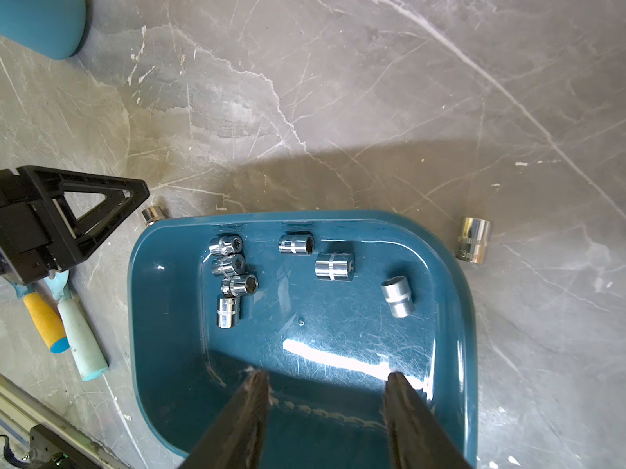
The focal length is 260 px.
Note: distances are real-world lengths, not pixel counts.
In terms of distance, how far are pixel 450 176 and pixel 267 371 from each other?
21.3 centimetres

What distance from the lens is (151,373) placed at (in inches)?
8.70

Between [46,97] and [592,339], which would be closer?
[592,339]

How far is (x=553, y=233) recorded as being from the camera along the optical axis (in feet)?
0.52

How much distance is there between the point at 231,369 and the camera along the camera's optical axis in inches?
10.07

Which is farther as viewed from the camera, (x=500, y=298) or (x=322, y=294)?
(x=322, y=294)

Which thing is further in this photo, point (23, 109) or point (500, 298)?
point (23, 109)

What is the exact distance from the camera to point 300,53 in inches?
8.68

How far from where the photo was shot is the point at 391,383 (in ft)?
0.29

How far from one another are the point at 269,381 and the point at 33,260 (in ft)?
0.61

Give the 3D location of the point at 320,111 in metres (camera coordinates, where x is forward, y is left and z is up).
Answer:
(0.215, -0.007, 0.093)

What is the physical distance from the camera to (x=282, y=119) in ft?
0.75

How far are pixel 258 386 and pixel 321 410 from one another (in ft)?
0.52

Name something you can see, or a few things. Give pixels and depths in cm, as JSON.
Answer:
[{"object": "storage box", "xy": [165, 284], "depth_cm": 23.5}]

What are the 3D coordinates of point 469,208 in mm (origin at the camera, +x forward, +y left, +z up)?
(174, -105, 16)

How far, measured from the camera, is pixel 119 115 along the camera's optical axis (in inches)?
12.46

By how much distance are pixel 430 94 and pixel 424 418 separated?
0.18m

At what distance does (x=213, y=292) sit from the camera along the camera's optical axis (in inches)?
10.17
